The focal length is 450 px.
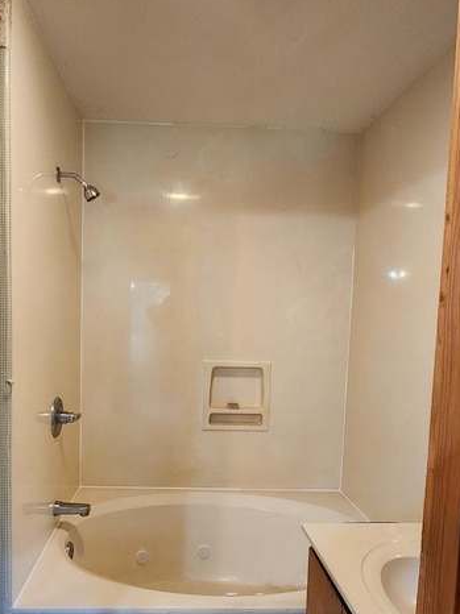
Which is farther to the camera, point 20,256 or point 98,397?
point 98,397

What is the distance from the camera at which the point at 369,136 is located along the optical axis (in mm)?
2406

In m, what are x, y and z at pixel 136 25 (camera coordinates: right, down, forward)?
(-0.32, -0.91, 1.54)

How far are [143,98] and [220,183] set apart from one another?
0.57 metres

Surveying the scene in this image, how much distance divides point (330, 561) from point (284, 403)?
135cm

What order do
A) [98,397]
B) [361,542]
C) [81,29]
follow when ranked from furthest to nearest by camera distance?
[98,397], [81,29], [361,542]

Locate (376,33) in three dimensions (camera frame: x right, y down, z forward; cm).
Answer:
(47, -89, 162)

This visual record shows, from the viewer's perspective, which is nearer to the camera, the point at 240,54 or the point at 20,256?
the point at 20,256

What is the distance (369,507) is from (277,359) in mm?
855

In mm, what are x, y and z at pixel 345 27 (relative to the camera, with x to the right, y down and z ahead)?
(360, -890, 1576)

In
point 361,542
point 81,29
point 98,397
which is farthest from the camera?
point 98,397

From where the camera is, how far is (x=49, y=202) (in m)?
1.74

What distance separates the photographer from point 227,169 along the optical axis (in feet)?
8.02

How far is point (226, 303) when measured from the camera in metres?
2.45

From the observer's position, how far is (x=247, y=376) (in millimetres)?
2481

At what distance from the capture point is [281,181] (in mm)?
2487

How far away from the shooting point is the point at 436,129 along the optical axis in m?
1.75

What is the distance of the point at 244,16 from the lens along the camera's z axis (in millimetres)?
1506

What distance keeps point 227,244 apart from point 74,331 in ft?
3.03

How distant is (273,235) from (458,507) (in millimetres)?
2050

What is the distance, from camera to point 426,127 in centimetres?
183

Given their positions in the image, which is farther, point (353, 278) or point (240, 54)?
point (353, 278)

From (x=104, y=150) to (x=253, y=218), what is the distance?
850 mm
